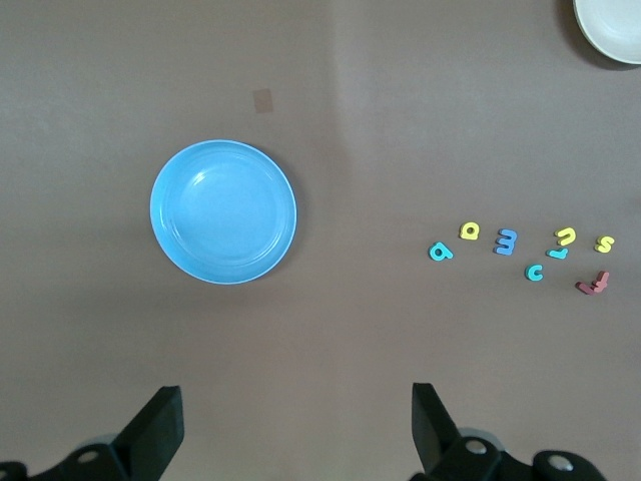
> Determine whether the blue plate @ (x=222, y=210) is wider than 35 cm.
Nope
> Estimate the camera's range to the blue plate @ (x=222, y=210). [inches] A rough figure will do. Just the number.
21
